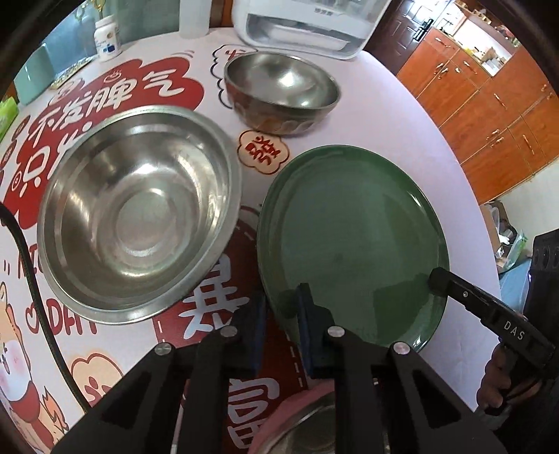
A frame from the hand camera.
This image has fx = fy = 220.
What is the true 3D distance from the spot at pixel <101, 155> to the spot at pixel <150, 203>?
It's about 6.1 centimetres.
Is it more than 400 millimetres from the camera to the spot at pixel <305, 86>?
No.
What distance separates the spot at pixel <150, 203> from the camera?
15.0 centimetres.
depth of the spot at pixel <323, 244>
About 14.7 centimetres from the camera.
